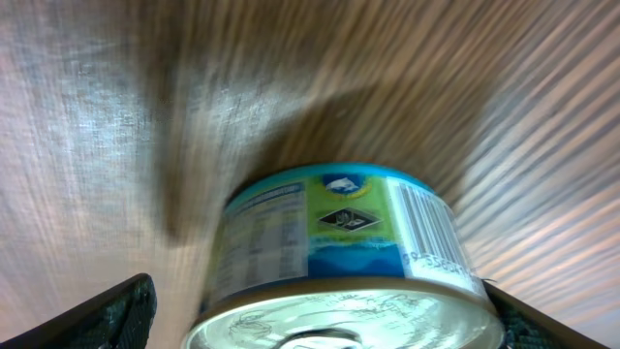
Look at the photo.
Give me the range from the camera to the can.
a. 0.037 m
b. 0.061 m
b. 0.061 m

Sideways, where's the can compared to the fingertips?
Right 0.007 m.

